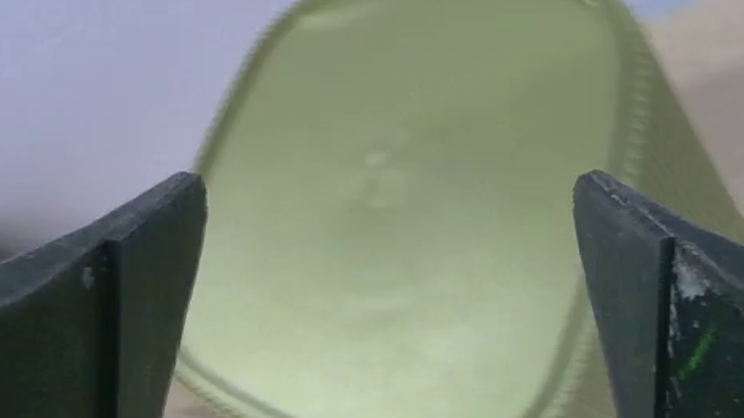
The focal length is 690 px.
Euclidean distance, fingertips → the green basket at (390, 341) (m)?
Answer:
0.107
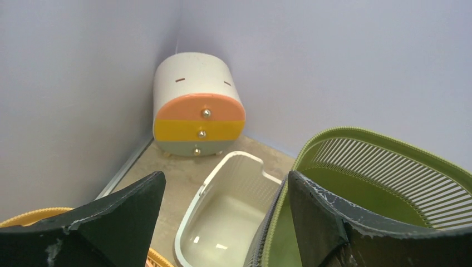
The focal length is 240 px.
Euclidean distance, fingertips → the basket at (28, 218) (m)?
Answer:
0.256
